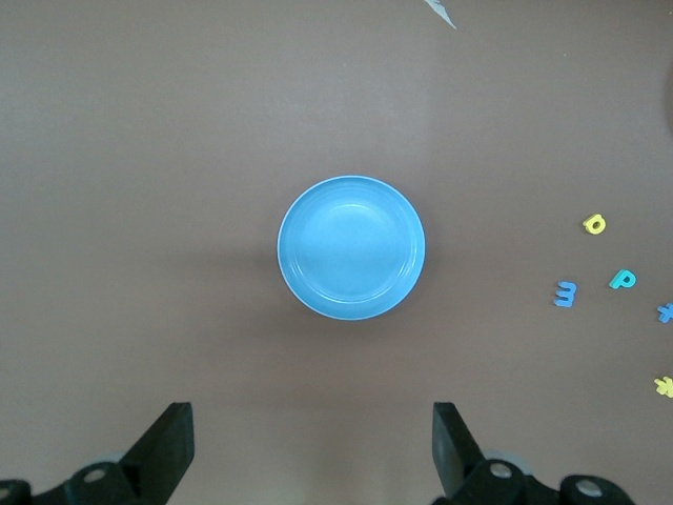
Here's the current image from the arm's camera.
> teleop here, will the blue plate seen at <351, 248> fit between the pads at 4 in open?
No
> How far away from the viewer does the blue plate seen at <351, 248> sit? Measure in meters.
0.561 m
